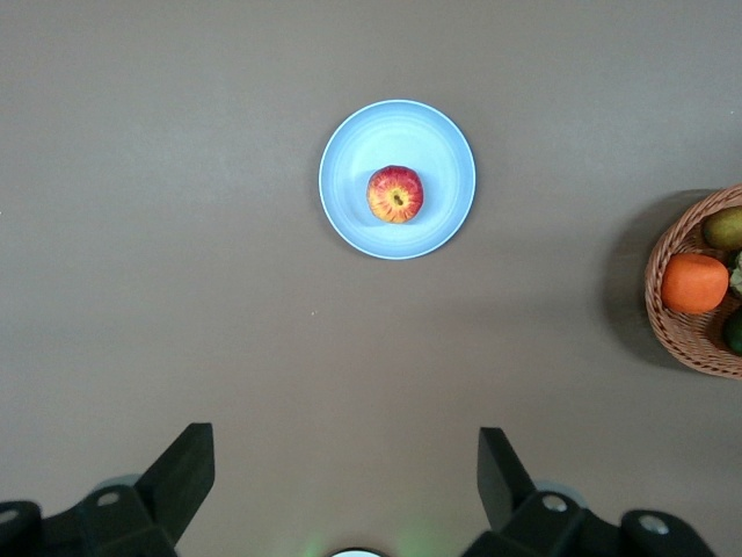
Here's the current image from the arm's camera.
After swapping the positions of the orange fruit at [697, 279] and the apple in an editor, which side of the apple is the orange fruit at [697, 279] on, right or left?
left
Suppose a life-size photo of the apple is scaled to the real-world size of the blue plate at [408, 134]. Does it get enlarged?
yes
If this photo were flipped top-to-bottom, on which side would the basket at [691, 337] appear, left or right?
right
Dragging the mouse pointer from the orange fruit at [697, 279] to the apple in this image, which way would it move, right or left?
left
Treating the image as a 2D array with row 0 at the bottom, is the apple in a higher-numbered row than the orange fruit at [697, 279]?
yes
